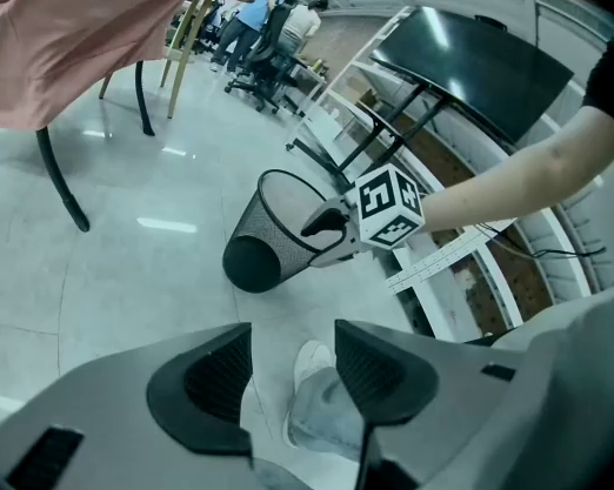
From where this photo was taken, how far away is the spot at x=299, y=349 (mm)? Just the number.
471
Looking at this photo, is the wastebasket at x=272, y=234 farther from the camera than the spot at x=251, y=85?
no
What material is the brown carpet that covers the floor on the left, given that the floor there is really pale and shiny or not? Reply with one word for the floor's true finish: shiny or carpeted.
Shiny
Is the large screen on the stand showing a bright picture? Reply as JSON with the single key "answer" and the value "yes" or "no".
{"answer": "no"}
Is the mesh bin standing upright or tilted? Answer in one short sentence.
The mesh bin is tilted over to one side.
